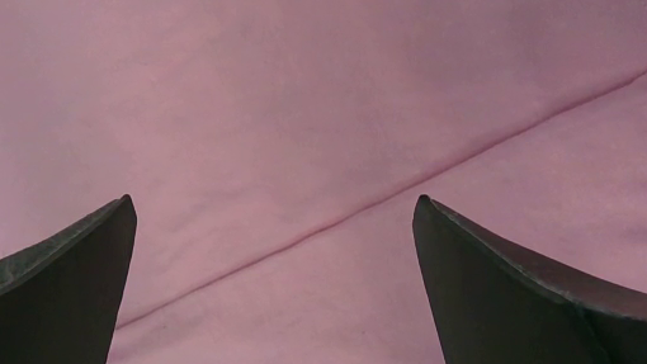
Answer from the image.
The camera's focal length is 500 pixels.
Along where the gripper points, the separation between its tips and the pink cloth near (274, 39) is 13.0 cm.
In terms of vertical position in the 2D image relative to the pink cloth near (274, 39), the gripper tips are further down.
